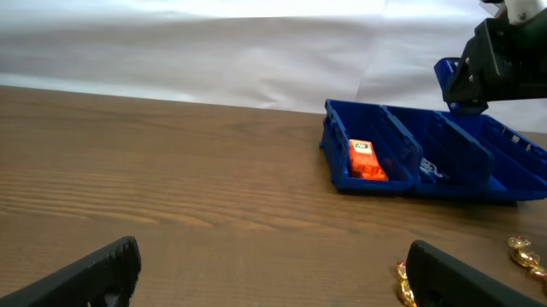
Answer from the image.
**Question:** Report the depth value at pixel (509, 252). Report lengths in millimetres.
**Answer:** 330 mm

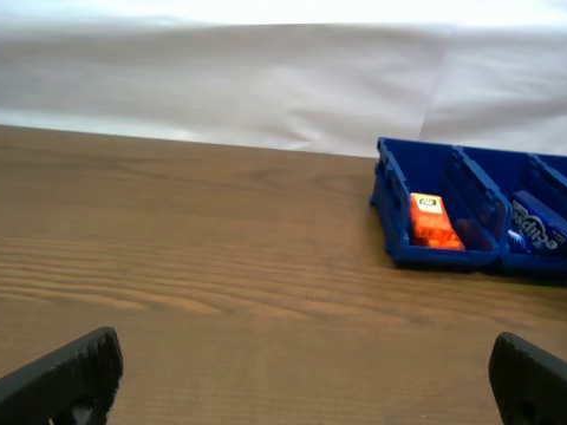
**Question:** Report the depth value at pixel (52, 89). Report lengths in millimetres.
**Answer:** 584 mm

